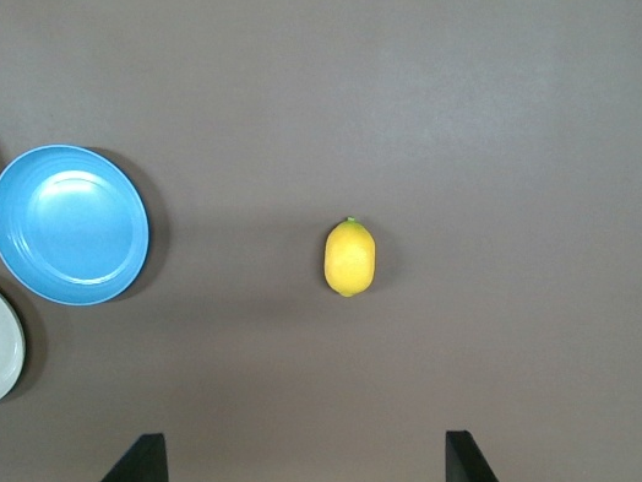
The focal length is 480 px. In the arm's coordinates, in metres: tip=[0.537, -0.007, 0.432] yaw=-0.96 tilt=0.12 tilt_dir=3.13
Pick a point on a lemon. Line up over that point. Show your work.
Lemon: pixel (348, 258)
Where the gripper would land: (348, 248)
Error right in the picture: about 0.000 m
Error up in the picture: about -0.010 m
Picture right, in the arm's axes = (cos(yaw), sin(yaw)) = (cos(-0.96), sin(-0.96)) = (0.574, -0.819)
Picture up, in the arm's axes = (-sin(yaw), cos(yaw)) = (0.819, 0.574)
Move = error right * picture right + error up * picture up = 0.000 * (0.574, -0.819) + (-0.010) * (0.819, 0.574) = (-0.008, -0.006) m
Target = tip + move = (0.537, -0.007) + (-0.008, -0.006) = (0.529, -0.013) m
Length of the move = sqrt((-0.008)^2 + (-0.006)^2) = 0.010 m
Lined up before the move (within 0.02 m)? 0.010 < 0.02, so yes
